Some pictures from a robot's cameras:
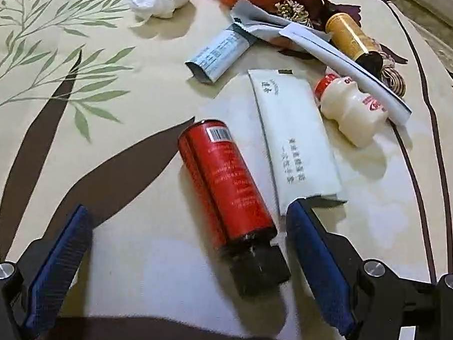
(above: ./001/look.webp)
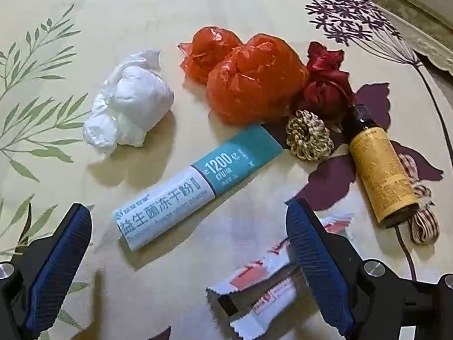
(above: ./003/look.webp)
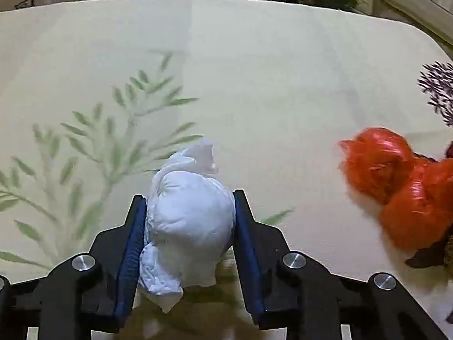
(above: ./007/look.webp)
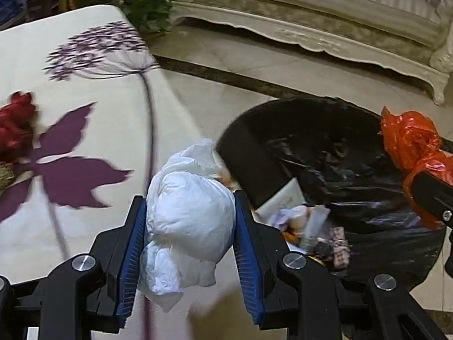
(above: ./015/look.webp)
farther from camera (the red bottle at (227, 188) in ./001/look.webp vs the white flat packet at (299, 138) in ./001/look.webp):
white flat packet
